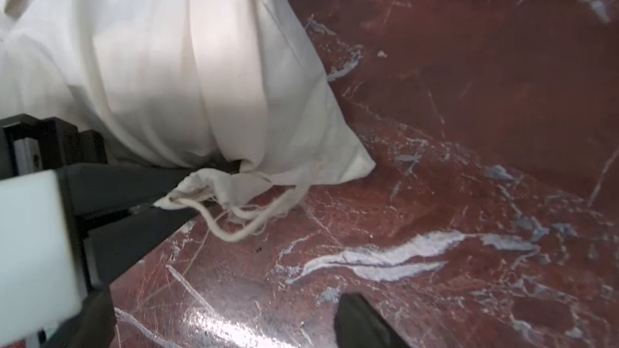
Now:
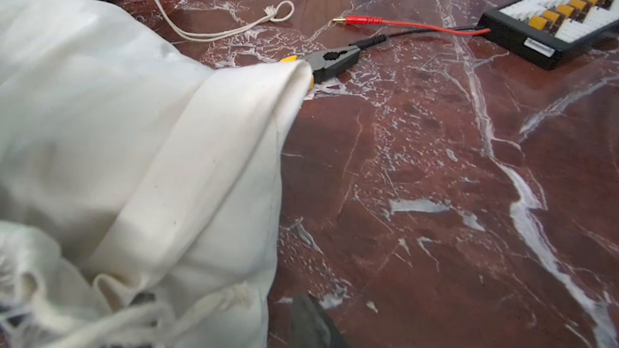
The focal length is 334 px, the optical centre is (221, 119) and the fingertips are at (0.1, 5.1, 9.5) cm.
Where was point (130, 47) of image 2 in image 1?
out of view
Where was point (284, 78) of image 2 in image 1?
out of view
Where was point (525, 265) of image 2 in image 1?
out of view
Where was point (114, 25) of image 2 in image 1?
out of view
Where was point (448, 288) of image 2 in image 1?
[444, 8]
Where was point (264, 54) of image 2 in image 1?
out of view
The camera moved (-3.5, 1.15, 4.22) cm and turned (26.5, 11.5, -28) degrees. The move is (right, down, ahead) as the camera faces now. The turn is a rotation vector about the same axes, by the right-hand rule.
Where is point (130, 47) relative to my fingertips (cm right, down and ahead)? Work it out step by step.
Match in image 1: out of view, so can't triangulate
Estimated depth ~ 17.4 cm
Right of the camera ~ -4.7 cm
Down from the camera ~ -3.5 cm
From the fingertips = (right, down, depth) - fingertips = (-4.7, -3.5, 17.4) - (0.1, 5.1, 9.5) = (-4.8, -8.6, 7.9) cm
Between the fingers? no
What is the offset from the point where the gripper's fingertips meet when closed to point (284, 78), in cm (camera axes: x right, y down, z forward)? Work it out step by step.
Match in image 1: out of view, so can't triangulate
Estimated depth ~ 12.5 cm
Right of the camera = (x - centre x) * depth / focal length = (284 - 221) * 12.5 / 334 = 2.4 cm
Down from the camera = (y - centre y) * depth / focal length = (78 - 119) * 12.5 / 334 = -1.5 cm
From the fingertips = (right, down, depth) - fingertips = (2.4, -1.5, 12.5) - (0.1, 5.1, 9.5) = (2.3, -6.6, 3.0) cm
Between the fingers? no
